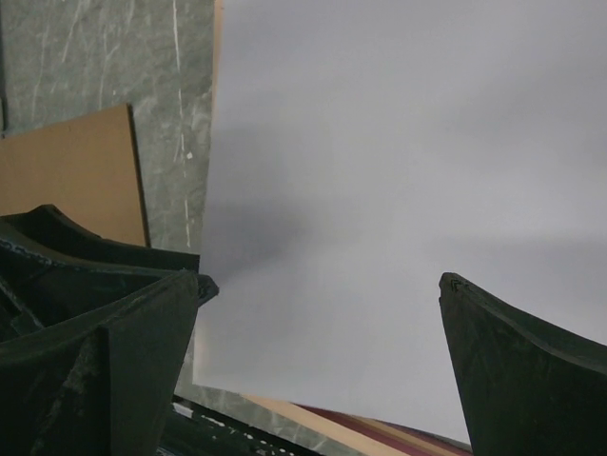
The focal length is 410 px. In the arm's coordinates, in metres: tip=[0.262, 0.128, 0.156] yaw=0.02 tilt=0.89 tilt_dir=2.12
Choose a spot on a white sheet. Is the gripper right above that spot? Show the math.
White sheet: pixel (483, 138)
Spot straight below the gripper: (442, 229)
Error right in the picture ≈ 0.023 m
Error up in the picture ≈ 0.059 m
Picture right, in the arm's axes = (cos(yaw), sin(yaw)) = (cos(0.02), sin(0.02)) = (1.000, 0.020)
Picture up, in the arm's axes = (-sin(yaw), cos(yaw)) = (-0.020, 1.000)
Move = error right * picture right + error up * picture up = 0.023 * (1.000, 0.020) + 0.059 * (-0.020, 1.000) = (0.022, 0.059) m
New position = tip + move = (0.262, 0.128) + (0.022, 0.059) = (0.284, 0.187) m
Distance to move = sqrt(0.022^2 + 0.059^2) = 0.063 m
Lined up (within 0.02 m)? 0.063 >= 0.02, so no
